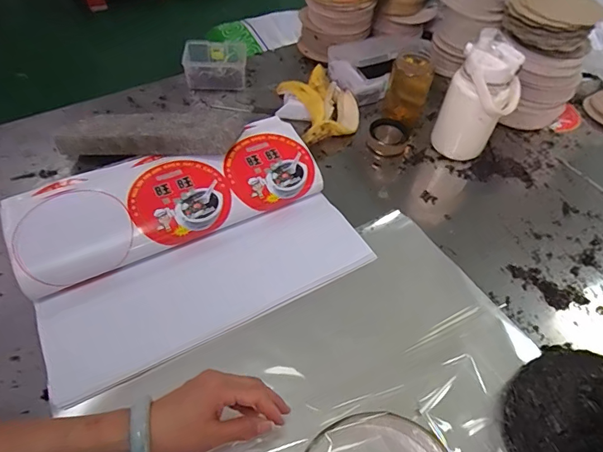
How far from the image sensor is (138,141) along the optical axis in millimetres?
682

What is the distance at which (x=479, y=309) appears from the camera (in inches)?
23.52

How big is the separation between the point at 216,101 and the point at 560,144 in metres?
0.705

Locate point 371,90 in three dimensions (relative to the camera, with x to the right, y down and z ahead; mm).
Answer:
(144, -279, 882)

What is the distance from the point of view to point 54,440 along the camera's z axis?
361 millimetres

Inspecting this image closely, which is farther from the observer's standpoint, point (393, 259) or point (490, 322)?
point (393, 259)

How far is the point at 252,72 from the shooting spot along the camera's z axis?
3.156 ft

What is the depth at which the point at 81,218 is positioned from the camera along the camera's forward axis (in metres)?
0.628

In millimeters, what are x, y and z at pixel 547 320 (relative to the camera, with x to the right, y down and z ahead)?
(355, 136, 617)

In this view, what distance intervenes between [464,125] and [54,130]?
0.736m

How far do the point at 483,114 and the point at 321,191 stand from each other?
0.977 feet

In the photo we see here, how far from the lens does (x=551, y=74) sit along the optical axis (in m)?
0.798

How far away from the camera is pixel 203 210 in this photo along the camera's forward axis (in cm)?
64.2

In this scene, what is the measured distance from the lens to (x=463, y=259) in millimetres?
675

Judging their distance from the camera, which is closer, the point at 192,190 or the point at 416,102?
the point at 192,190

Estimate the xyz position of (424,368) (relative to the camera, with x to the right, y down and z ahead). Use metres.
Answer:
(0.153, 0.178, 0.534)

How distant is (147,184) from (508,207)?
605 millimetres

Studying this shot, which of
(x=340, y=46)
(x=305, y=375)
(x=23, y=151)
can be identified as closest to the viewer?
(x=305, y=375)

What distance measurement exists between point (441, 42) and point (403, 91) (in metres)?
0.210

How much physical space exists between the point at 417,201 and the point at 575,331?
1.262ft

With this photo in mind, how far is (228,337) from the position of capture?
584mm

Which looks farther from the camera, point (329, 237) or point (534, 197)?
point (534, 197)

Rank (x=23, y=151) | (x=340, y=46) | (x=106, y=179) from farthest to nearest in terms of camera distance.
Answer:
(x=340, y=46), (x=23, y=151), (x=106, y=179)
